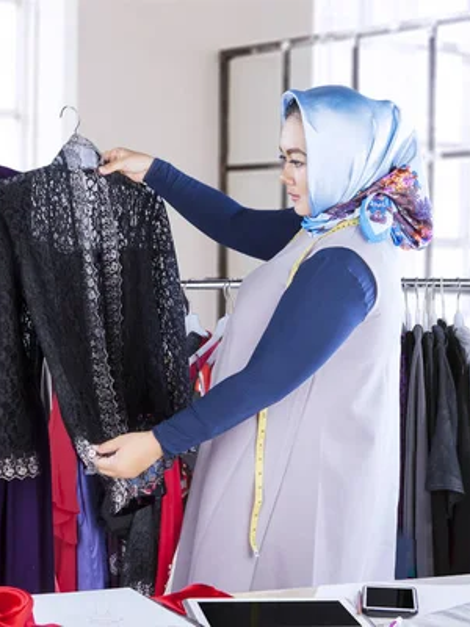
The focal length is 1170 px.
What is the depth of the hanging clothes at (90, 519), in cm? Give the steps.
Edge pixels: (81, 463), (80, 590)
Physical span ~ 28.4 cm
Apparent span = sqrt((81 - 80)**2 + (590 - 463)**2) = 127 px
Depth = focal length * physical span / apparent span = 1170 * 28.4 / 127 = 261.6 cm
